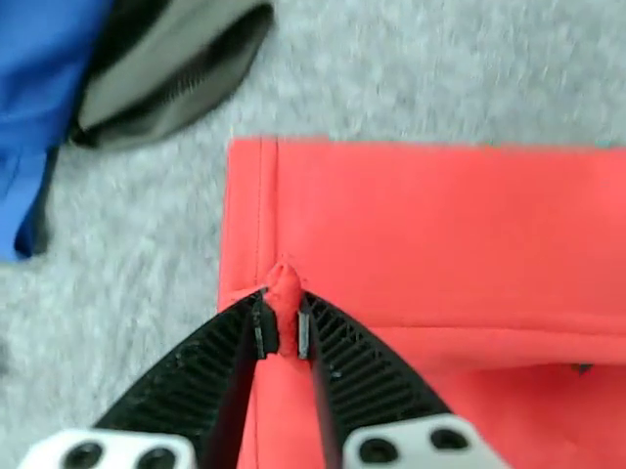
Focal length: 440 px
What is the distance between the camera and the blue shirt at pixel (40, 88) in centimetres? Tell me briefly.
17.2 cm from the camera.
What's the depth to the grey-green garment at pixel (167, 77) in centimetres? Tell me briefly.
Maybe 18.2 cm.
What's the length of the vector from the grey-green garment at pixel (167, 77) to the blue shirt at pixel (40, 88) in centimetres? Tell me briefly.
Looks like 4.8 cm.
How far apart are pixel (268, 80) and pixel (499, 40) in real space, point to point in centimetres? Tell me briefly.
Just about 10.5 cm.
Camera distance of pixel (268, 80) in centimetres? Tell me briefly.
Maybe 20.0 cm.
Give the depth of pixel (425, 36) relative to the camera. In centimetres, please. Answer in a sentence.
It's roughly 20.0 cm from the lens.
